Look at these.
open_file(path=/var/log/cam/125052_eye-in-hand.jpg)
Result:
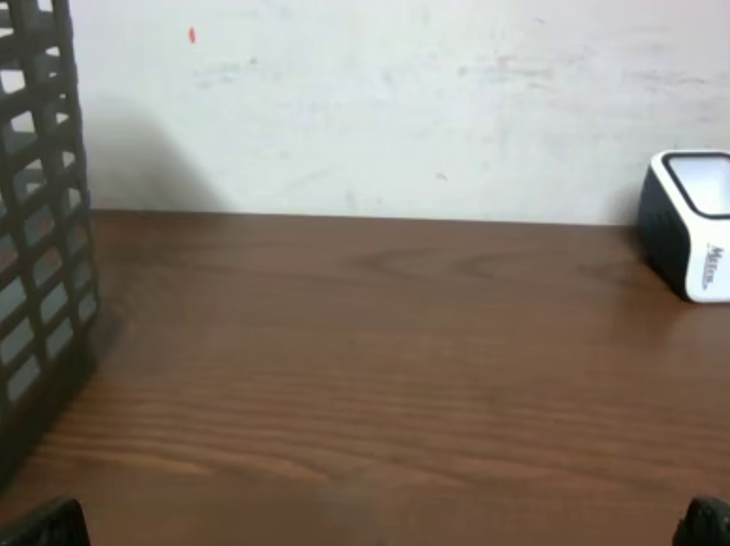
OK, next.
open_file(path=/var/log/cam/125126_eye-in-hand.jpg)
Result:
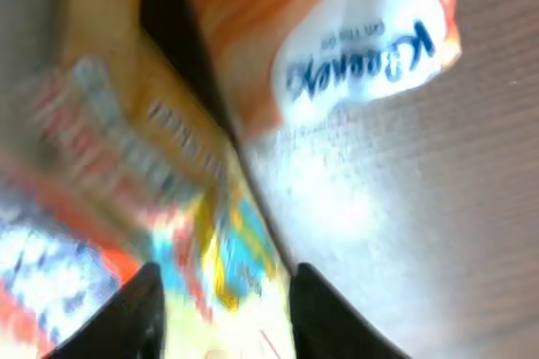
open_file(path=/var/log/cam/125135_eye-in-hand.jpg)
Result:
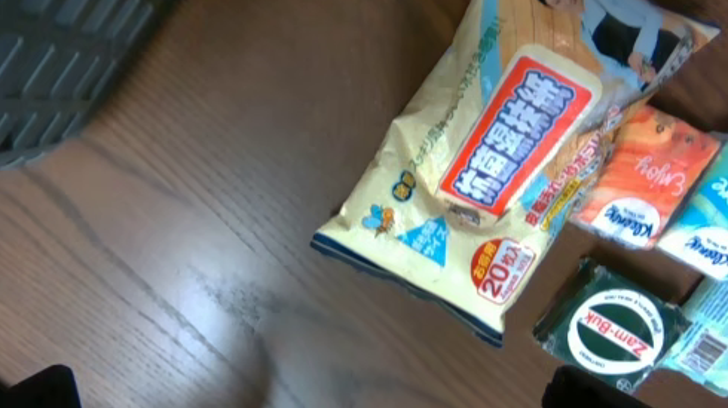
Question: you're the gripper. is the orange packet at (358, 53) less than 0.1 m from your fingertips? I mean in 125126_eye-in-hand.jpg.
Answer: Yes.

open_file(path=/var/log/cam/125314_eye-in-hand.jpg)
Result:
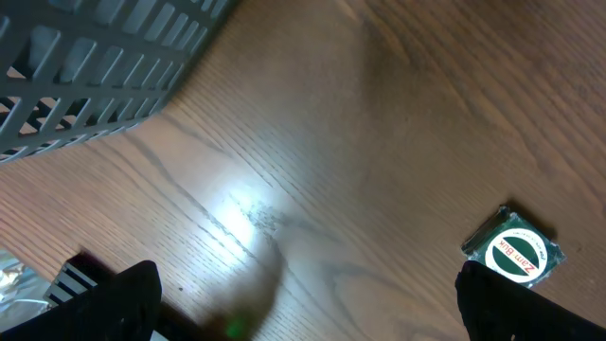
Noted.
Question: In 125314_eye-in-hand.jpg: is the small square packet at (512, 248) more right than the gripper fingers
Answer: Yes.

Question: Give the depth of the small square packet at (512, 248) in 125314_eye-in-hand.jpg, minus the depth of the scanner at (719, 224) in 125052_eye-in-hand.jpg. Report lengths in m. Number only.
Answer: -0.161

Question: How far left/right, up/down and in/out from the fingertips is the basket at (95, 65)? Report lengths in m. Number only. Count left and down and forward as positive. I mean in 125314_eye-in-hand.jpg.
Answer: 0.115, -0.051, 0.105

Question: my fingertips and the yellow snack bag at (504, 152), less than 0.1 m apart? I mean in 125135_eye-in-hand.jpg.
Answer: No.

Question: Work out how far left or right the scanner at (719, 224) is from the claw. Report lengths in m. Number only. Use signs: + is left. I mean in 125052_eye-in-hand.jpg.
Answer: -0.254

